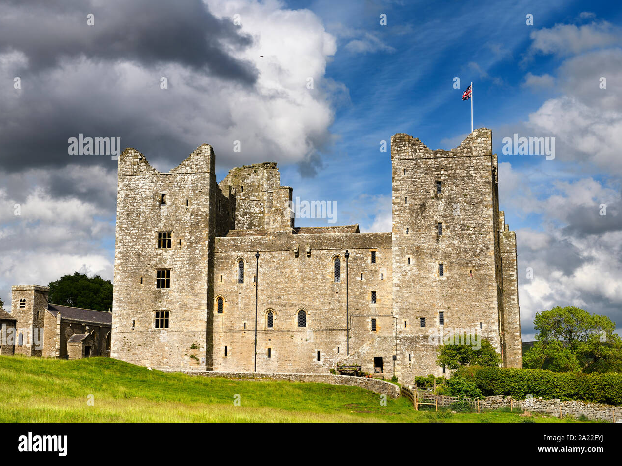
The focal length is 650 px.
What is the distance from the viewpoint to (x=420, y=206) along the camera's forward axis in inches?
2018

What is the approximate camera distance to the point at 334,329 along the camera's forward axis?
51.3 m

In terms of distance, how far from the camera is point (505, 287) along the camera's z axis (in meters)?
53.7

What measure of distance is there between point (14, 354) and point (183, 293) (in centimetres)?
2203

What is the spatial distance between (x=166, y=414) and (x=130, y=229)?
29.2m

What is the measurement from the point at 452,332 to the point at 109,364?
25.0 metres

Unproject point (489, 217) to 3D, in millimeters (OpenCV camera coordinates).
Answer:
(13737, -1182, 49786)

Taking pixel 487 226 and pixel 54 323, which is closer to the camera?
pixel 487 226

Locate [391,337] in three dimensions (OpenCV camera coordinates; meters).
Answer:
(6.21, 8.03, 49.63)

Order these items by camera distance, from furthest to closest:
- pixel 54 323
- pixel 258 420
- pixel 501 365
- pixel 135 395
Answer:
pixel 54 323 > pixel 501 365 > pixel 135 395 > pixel 258 420

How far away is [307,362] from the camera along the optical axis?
51219 mm

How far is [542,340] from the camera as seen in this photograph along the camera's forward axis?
68447 millimetres

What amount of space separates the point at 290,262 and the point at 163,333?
1194 centimetres

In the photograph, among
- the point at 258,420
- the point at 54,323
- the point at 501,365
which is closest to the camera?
the point at 258,420

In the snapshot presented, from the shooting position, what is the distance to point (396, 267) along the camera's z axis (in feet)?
167

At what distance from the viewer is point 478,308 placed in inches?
1915

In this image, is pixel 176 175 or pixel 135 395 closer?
pixel 135 395

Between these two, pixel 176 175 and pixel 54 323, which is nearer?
pixel 176 175

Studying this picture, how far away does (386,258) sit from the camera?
51.8 metres

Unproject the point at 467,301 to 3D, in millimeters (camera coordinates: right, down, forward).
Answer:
(11836, 5181, 48911)

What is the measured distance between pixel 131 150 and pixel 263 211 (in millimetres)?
14190

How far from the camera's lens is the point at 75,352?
218 feet

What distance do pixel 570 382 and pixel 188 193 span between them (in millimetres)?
32830
